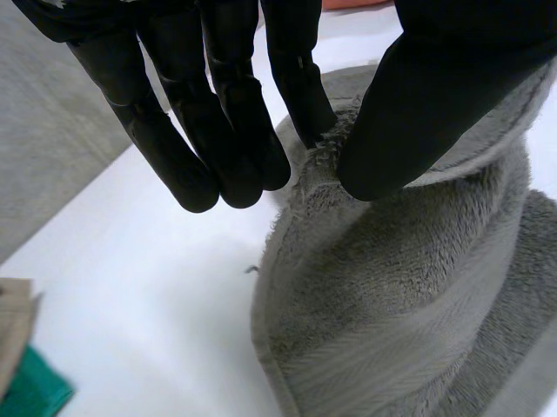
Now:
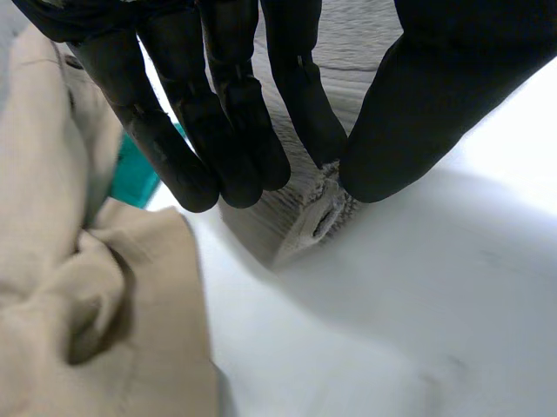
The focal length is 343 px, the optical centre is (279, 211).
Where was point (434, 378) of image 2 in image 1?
out of view
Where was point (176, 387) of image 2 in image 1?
out of view
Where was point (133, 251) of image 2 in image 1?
out of view
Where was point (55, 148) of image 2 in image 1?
out of view
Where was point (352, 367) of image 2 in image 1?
out of view
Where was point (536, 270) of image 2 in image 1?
out of view
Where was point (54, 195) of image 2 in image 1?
out of view
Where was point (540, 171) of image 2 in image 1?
out of view
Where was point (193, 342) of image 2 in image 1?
out of view
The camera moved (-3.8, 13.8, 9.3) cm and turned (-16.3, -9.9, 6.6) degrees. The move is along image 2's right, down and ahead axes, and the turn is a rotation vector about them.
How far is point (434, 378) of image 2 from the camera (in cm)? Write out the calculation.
Match in image 1: out of view, so can't triangulate
Estimated depth ~ 10.2 cm
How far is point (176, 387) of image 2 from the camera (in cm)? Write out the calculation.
Match in image 1: out of view, so can't triangulate
Estimated depth ~ 12.5 cm
